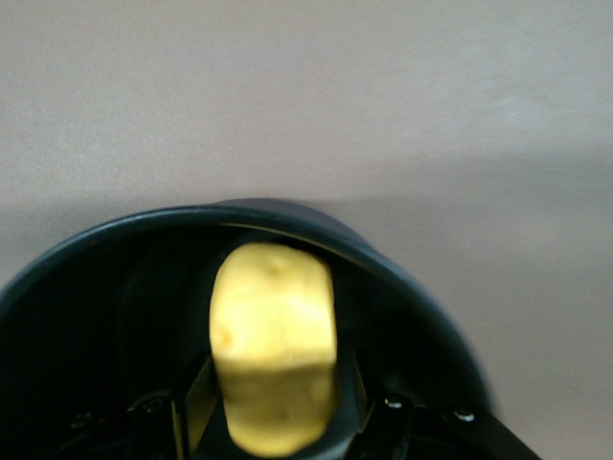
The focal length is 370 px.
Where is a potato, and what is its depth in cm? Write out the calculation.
Position in the image: (274, 346)
Endpoints: (211, 354), (337, 345)
Size in pixels = √((337 − 211)² + (354 − 345)²) = 126 px
Physical size ≈ 5.0 cm
Distance = focal length × physical size / size in pixels = 370 × 5.0 / 126 = 14.7 cm
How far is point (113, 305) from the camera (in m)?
0.182
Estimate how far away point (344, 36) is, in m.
0.171
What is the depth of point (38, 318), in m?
0.132
